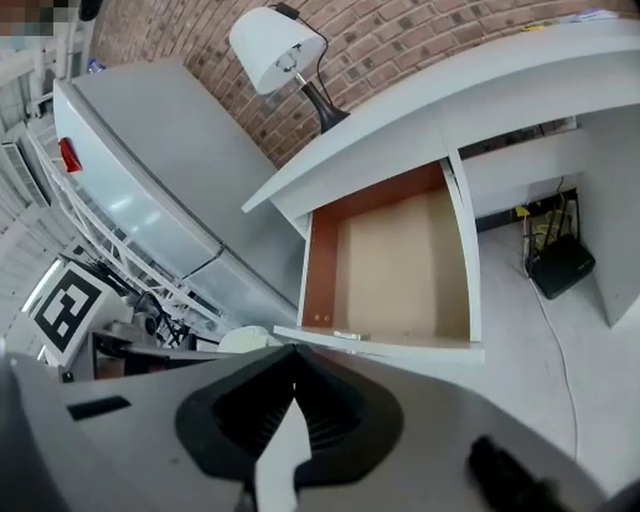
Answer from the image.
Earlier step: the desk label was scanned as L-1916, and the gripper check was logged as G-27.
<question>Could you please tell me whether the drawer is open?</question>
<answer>Yes, the drawer is open.</answer>
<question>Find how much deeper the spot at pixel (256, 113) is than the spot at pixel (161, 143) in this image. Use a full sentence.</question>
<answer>How much farther the spot at pixel (256, 113) is than the spot at pixel (161, 143) from the camera: 29.5 centimeters.</answer>
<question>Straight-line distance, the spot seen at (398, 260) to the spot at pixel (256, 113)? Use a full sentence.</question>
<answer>Measured point to point, the spot seen at (398, 260) and the spot at pixel (256, 113) are 87.4 centimeters apart.</answer>
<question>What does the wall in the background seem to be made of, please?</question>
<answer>Reddish-brown brick</answer>
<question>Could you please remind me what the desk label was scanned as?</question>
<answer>The desk label was scanned as L-1916.</answer>
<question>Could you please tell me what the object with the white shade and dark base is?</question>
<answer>It is a table lamp.</answer>
